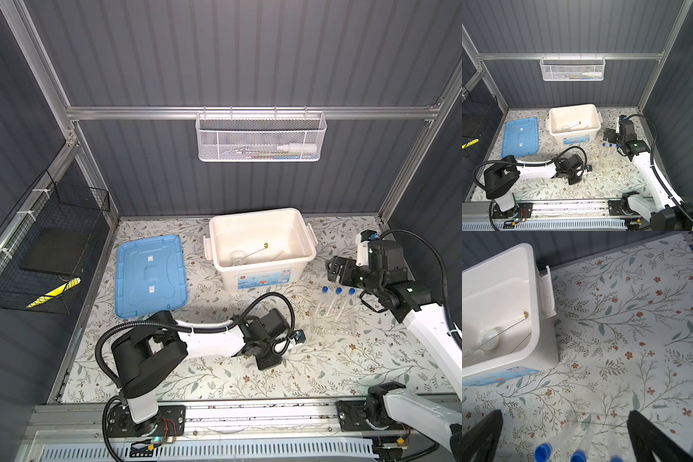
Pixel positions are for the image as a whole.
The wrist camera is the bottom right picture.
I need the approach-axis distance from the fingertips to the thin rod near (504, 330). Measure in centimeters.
33.8 centimeters along the approach axis.

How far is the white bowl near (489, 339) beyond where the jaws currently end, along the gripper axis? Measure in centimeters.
Something like 30.9 centimeters.

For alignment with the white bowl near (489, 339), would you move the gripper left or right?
Going by the photo, left.

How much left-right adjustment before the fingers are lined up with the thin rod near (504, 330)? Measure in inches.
Close to 7.7 inches left.

